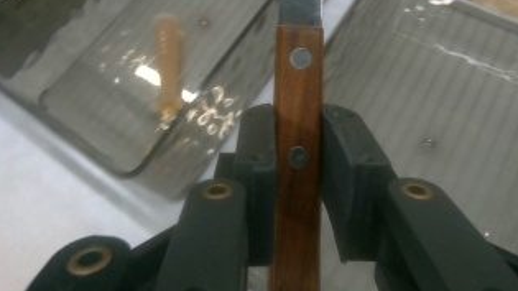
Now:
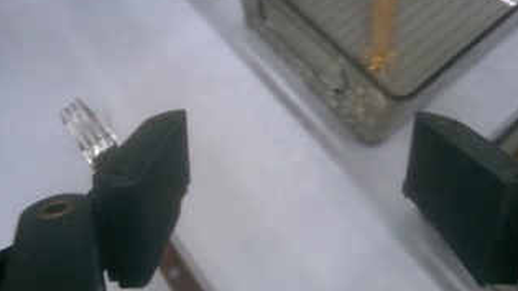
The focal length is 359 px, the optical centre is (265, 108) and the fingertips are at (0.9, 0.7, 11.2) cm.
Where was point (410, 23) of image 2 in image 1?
[199, 60]
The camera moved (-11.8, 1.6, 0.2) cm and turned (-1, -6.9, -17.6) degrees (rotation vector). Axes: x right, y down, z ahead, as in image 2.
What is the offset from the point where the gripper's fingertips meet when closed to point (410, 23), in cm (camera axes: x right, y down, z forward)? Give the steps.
In image 1: (199, 60)
Lens distortion: small
With the camera's turn undone = (199, 60) rotated by (1, 6.9, 17.6) degrees = (260, 43)
Disparity in x = 260 - 410 = -150 px
Pixels from centre = 260 - 265 = -5 px
Depth = (focal length * move right - pixels from centre * move ahead) / disparity = (359 * (-11.8) - (-5) * 0.2) / (-150) = (-4236.2 - (-1)) / (-150) = -4235.2 / (-150) = 28.2 cm
Right of the camera = (x - centre x) * depth / focal length = (410 - 265) * 28.2 / 359 = 11.4 cm
Down from the camera = (y - centre y) * depth / focal length = (23 - 108) * 28.2 / 359 = -6.7 cm
From the fingertips = (right, down, depth) - fingertips = (11.4, -6.7, 28.2) - (0.9, 0.7, 11.2) = (10.5, -7.4, 17.0) cm
Is that point where the fingertips would close? no
